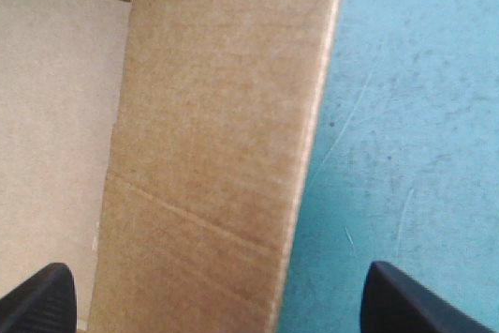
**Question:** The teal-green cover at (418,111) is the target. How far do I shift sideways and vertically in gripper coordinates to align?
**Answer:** Right by 9.6 cm / up by 2.3 cm.

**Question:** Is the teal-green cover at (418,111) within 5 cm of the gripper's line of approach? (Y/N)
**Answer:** N.

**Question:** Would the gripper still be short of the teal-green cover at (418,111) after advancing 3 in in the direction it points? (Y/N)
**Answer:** Y.

